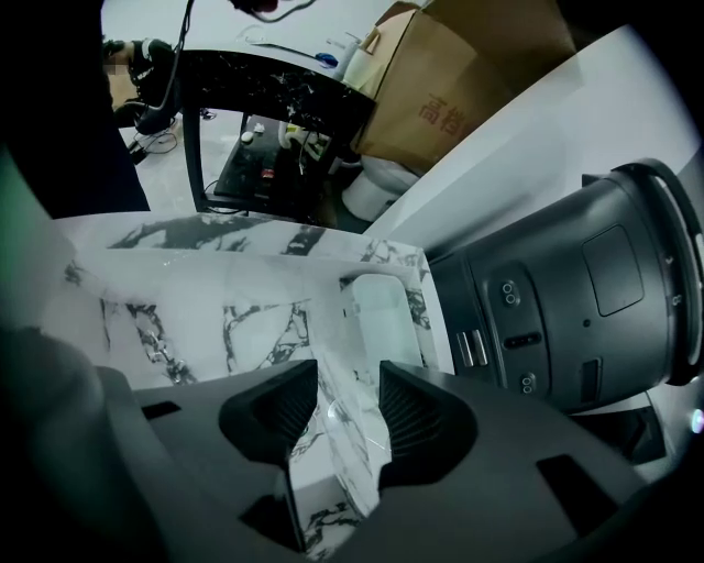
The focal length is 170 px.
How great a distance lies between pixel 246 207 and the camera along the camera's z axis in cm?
59.3

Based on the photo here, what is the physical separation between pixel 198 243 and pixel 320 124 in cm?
48.7

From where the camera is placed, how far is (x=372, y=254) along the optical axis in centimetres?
15.1

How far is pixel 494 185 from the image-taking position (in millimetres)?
371

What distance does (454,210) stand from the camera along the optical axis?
491 millimetres

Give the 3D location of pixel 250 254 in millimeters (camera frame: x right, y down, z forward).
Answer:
(-65, -16, 97)

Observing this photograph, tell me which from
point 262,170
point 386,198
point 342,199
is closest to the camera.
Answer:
point 262,170

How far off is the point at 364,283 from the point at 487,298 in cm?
37.6

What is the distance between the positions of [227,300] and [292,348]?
12.5 centimetres

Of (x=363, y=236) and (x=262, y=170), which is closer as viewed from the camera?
(x=363, y=236)

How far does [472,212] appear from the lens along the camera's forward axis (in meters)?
0.510

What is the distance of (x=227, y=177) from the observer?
547 millimetres

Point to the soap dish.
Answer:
(385,318)

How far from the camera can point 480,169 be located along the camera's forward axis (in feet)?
1.061

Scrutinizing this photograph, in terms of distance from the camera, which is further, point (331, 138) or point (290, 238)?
point (331, 138)

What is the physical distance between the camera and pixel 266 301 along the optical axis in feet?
0.820

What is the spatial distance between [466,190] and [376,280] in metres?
0.471

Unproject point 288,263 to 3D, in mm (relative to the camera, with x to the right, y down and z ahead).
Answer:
(-45, -11, 116)
